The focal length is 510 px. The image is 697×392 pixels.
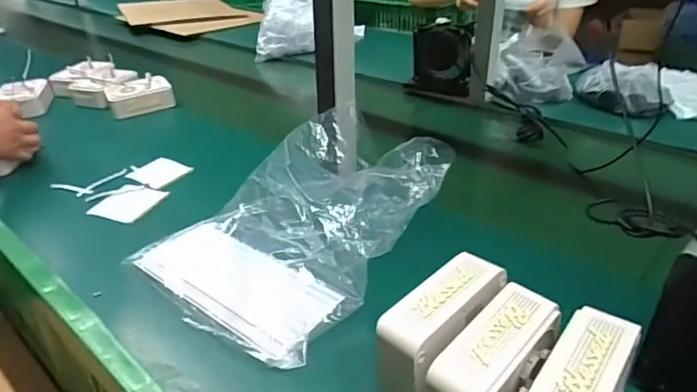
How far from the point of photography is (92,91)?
42.46 inches

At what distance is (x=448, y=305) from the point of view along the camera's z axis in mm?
400

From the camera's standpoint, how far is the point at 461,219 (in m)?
1.109

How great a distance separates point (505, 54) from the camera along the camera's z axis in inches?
42.17

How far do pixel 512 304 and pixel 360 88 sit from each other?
2.815 feet

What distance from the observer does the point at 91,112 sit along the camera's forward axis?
3.495ft

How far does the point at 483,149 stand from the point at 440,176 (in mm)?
469

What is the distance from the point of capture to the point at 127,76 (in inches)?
44.46

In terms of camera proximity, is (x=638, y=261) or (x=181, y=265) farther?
(x=638, y=261)

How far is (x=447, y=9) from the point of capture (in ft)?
4.937

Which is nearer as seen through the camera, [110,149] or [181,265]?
[181,265]

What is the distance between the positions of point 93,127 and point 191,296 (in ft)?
2.023

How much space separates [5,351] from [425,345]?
592 mm

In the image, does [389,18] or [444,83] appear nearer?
[444,83]

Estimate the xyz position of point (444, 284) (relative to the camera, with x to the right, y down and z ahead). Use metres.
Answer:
(0.080, 0.073, 0.420)

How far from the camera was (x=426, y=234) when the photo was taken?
1.170 meters

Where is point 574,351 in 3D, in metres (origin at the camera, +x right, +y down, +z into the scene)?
(0.159, 0.109, 0.356)

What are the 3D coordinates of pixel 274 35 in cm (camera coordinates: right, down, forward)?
(-20.1, -43.5, 137.5)

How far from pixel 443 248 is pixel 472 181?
6.79 inches

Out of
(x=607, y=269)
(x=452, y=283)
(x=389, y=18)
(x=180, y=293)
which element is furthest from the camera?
(x=389, y=18)

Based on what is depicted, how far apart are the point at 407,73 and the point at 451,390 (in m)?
0.882

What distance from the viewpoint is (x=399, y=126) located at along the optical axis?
3.872ft

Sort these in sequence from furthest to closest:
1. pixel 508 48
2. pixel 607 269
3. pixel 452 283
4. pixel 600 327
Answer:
pixel 508 48 > pixel 607 269 > pixel 452 283 > pixel 600 327
